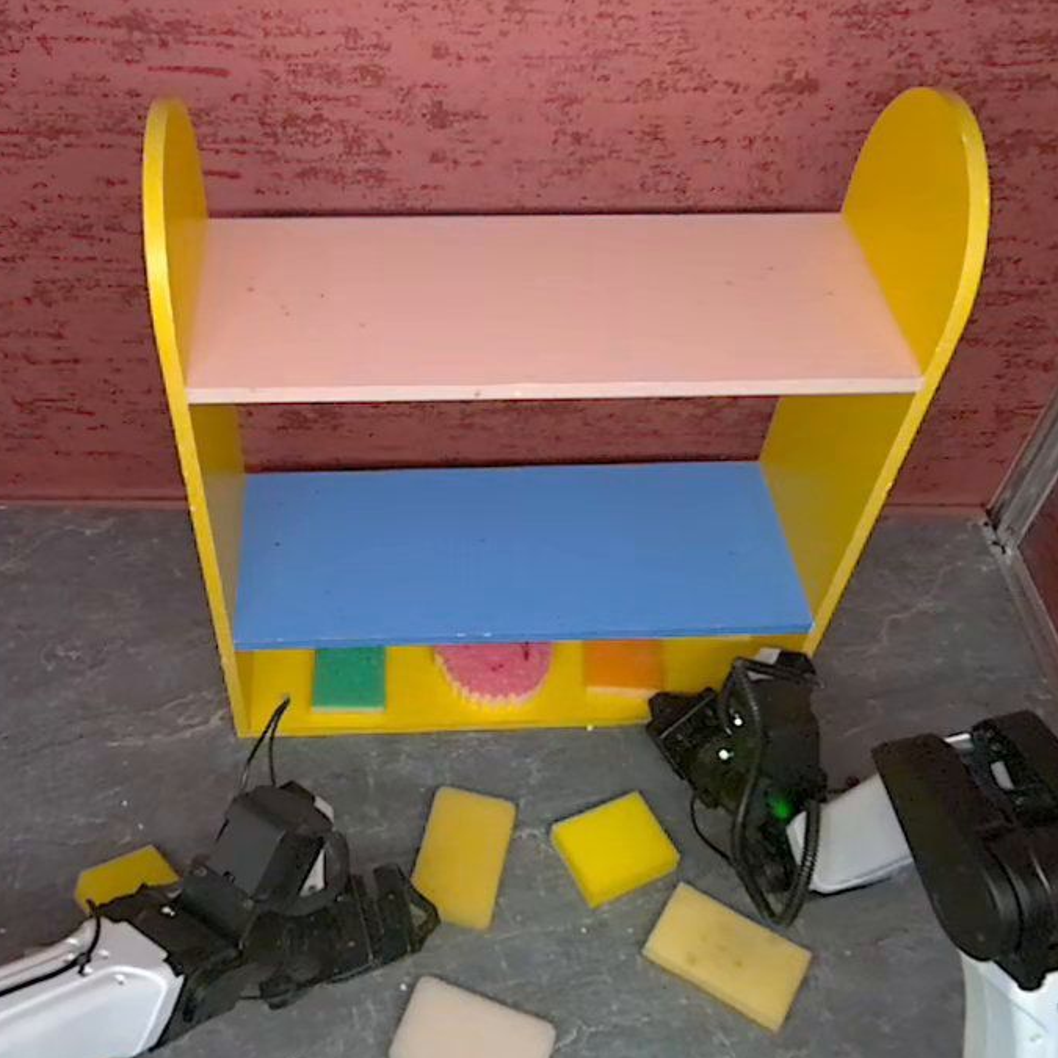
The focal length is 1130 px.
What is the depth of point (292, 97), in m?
0.917
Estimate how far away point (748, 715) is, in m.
0.850
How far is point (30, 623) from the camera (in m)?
1.135
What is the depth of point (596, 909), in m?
0.942
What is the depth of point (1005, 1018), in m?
0.600
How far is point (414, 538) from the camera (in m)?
1.016
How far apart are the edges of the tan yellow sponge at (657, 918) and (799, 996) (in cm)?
12.3
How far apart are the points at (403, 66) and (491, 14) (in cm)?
7.7
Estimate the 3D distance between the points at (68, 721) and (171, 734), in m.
0.101
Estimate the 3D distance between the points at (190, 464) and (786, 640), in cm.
53.4
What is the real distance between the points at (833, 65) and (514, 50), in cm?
25.2
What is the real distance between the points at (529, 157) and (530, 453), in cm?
33.5
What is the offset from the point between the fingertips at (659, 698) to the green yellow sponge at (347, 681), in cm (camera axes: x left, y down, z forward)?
29.2, -1.6, -0.3
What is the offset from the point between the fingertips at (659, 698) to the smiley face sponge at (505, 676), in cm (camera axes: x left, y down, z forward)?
14.6, -2.2, -2.7
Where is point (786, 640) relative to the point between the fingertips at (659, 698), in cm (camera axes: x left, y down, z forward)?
-9.5, -5.6, -7.4
